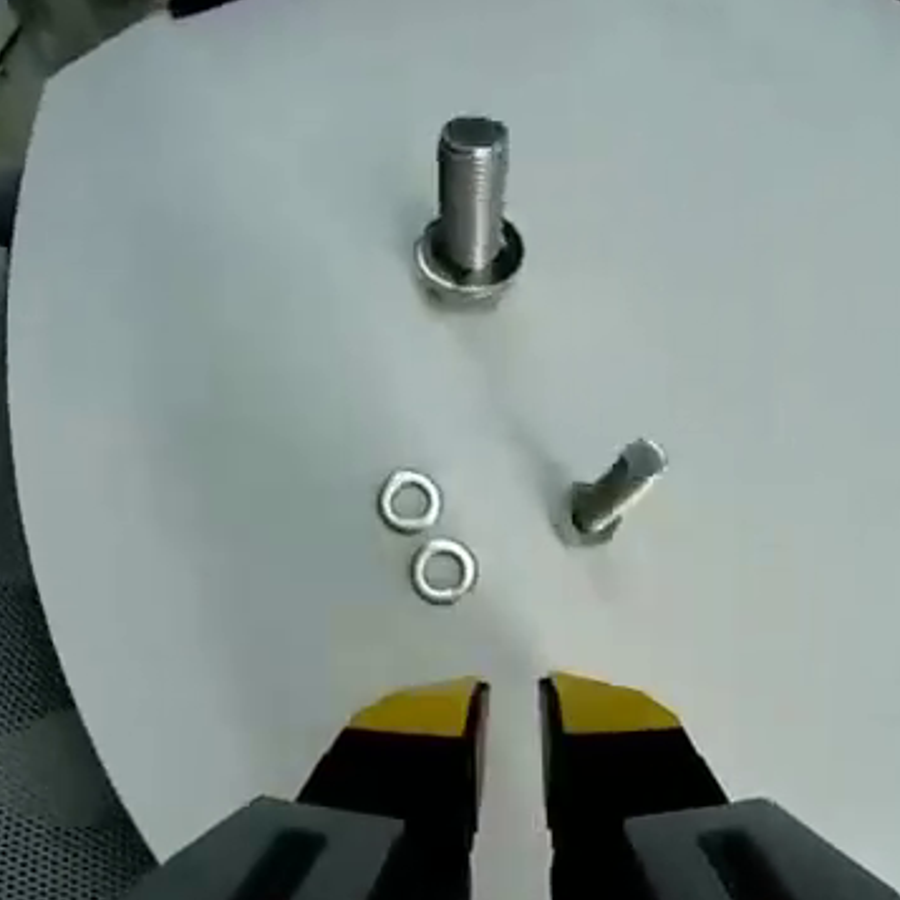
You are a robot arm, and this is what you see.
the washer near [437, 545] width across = 0.019 m.
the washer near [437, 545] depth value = 0.156 m.
